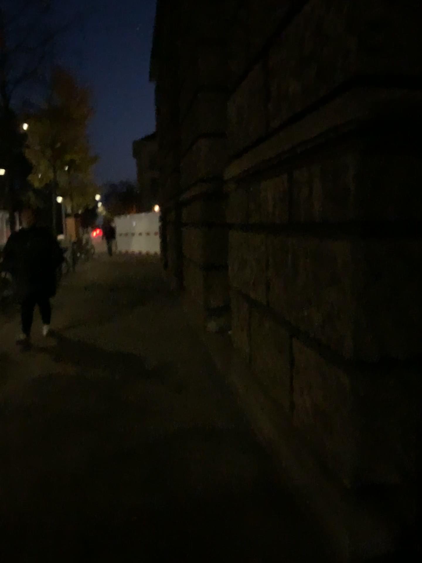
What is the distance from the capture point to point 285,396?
2529mm

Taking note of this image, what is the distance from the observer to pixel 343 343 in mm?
1771

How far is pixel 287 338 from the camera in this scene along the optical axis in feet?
8.04

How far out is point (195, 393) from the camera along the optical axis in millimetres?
3699

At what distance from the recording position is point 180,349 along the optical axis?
493cm

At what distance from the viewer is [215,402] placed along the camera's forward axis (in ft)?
11.5

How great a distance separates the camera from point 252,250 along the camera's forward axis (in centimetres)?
317

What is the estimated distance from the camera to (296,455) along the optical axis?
237cm

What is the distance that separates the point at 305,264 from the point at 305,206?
0.26 metres

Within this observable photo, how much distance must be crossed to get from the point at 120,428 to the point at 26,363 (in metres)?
2.05

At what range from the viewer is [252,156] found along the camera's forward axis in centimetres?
274

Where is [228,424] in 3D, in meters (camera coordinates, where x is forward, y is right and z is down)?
(3.13, 0.12, 0.99)

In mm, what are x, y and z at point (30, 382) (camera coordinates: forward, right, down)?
(4125, -1569, 939)

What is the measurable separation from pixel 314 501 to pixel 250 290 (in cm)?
147

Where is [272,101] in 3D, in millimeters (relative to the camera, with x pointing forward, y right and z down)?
(2518, 334, -930)
